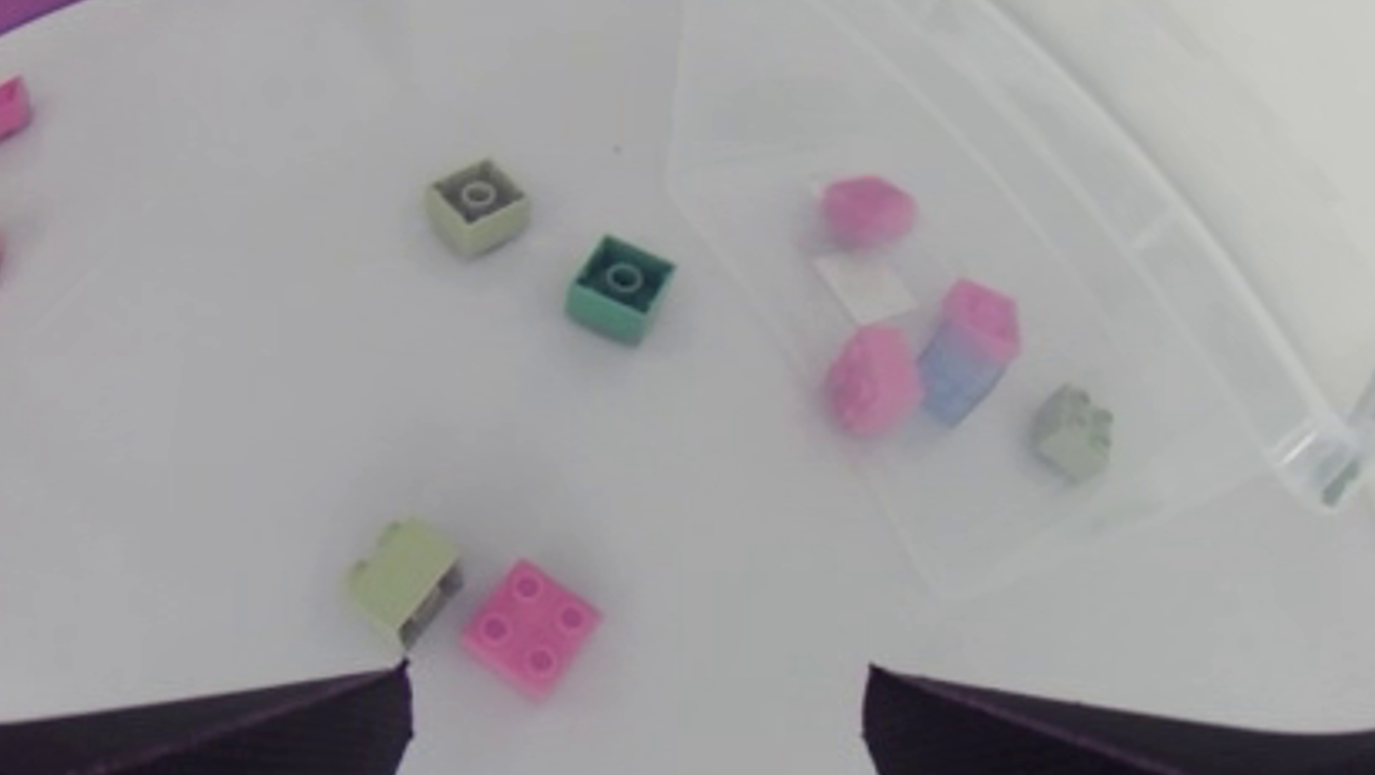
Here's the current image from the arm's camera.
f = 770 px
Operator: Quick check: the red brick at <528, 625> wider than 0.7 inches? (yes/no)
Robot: Yes
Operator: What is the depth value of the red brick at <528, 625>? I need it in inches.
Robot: I'd say 8.8 inches.
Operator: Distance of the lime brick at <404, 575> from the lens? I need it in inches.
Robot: I'd say 8.2 inches.
